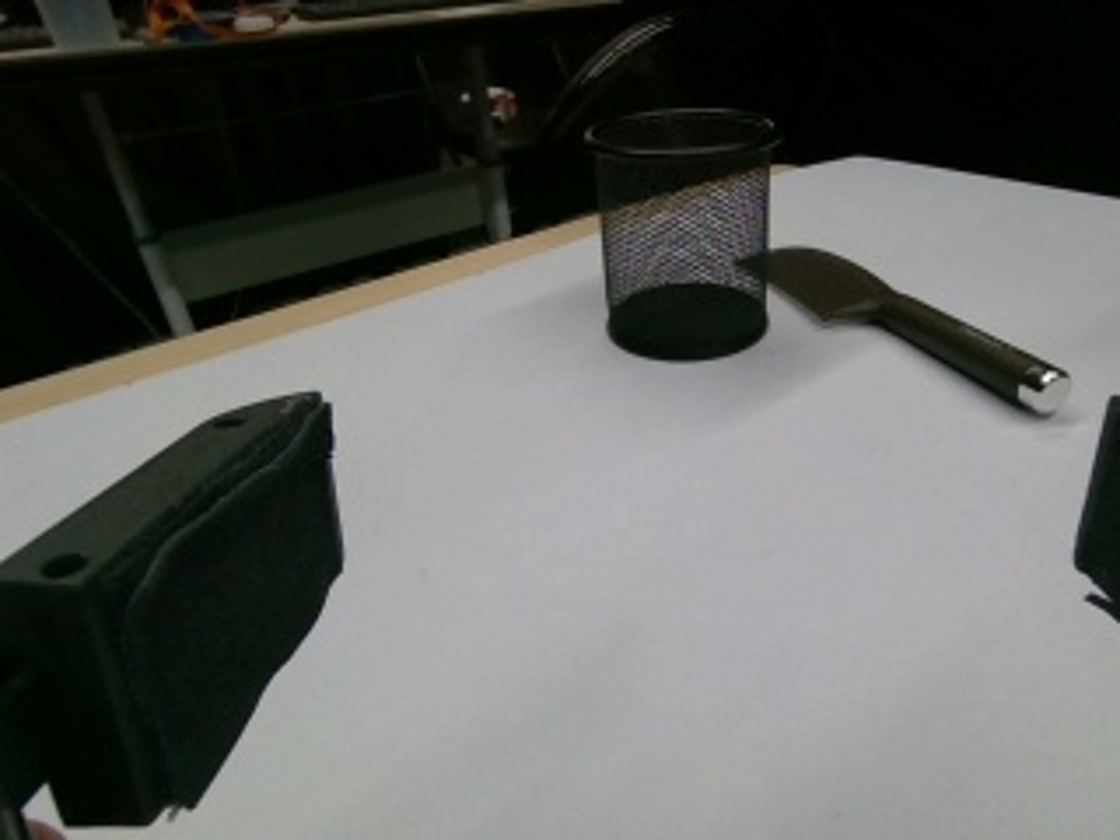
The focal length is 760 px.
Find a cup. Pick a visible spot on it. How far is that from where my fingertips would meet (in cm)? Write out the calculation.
Where the fingertips would meet: pixel (722, 433), depth ≈ 11.2 cm
Cup: pixel (684, 159), depth ≈ 31.0 cm
Ahead = object depth − fingertip depth = 31.0 − 11.2 = 19.8 cm
Right of the fingertips ≈ 0.2 cm
Down from the fingertips ≈ -10.9 cm
Distance = √(ahead² + right² + down²) = √(19.8² + 0.2² + (-10.9)²) = 22.6 cm
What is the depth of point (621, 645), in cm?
21.9
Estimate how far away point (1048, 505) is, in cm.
26.4
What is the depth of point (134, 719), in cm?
6.1
